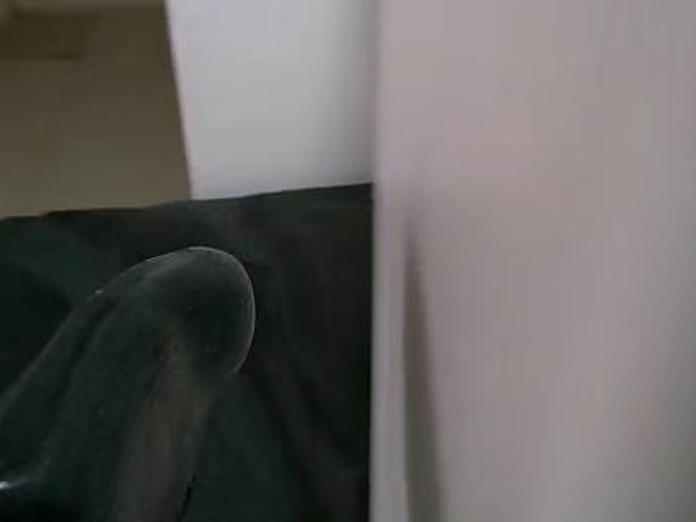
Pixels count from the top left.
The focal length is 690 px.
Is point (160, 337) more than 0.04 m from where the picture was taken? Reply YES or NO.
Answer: YES.
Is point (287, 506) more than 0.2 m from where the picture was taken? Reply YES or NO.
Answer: YES.
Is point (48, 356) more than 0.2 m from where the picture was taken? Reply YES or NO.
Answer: NO.
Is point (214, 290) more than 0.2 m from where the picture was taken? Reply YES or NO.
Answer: NO.
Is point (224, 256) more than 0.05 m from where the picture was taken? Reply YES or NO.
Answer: YES.
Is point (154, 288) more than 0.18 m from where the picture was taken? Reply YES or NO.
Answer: NO.
